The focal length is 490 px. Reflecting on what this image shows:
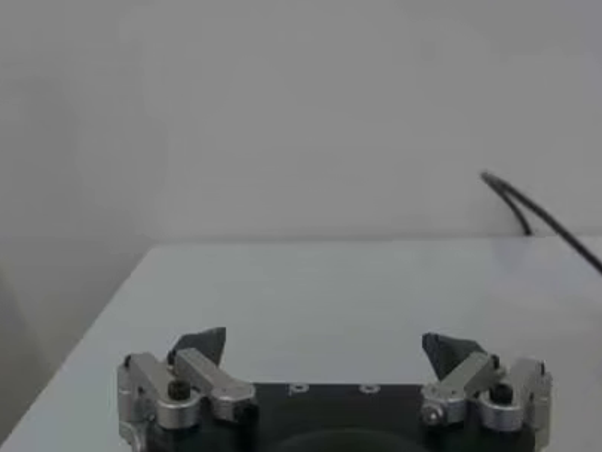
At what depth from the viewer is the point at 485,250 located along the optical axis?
0.555 m

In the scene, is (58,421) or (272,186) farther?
(272,186)

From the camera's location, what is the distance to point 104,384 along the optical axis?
1.255 feet

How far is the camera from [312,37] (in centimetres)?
50.0

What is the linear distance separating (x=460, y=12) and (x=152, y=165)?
368mm

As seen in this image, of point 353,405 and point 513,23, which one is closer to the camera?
point 353,405

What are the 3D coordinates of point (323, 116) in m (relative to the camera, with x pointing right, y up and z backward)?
(0.024, 0.119, -0.535)

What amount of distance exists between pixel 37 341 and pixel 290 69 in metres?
0.502

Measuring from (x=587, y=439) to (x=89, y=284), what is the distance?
56.0 centimetres

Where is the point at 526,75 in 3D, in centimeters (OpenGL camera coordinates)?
(23.4, 15.6, -50.3)

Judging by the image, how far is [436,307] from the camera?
1.508 ft

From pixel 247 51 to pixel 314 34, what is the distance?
0.072 meters

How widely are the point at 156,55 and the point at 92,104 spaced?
0.093 meters

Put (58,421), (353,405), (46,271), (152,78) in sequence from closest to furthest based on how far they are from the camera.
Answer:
(353,405) < (58,421) < (152,78) < (46,271)

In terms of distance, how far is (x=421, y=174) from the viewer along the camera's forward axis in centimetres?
55.8

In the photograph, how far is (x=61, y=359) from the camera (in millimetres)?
679

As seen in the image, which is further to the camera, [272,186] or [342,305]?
[272,186]

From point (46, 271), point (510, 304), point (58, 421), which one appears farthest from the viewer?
point (46, 271)

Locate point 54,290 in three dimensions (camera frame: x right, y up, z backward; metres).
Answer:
(-0.322, -0.084, -0.635)

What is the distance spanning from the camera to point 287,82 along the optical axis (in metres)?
0.521

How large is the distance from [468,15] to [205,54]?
0.884ft

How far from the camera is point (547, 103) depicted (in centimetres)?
51.6

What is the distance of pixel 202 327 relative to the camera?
17.52 inches
